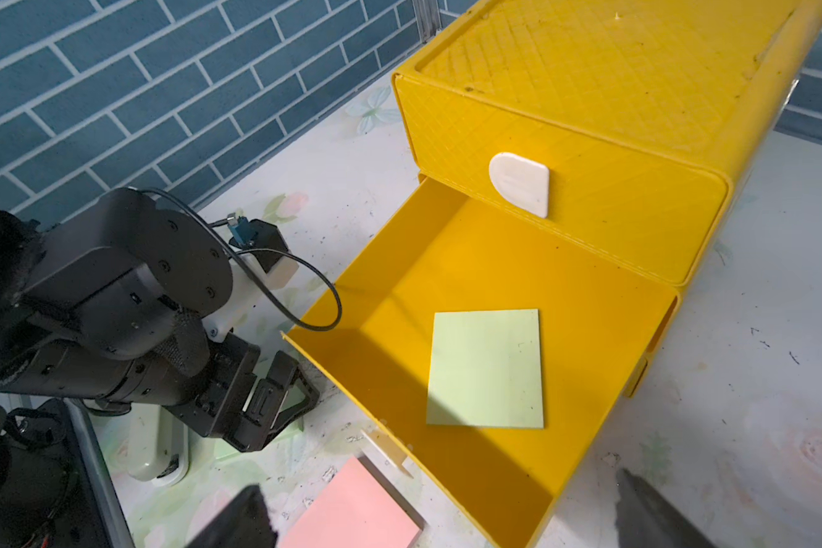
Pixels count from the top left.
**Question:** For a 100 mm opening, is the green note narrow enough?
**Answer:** yes

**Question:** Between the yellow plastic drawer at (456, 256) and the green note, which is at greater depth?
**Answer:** the yellow plastic drawer

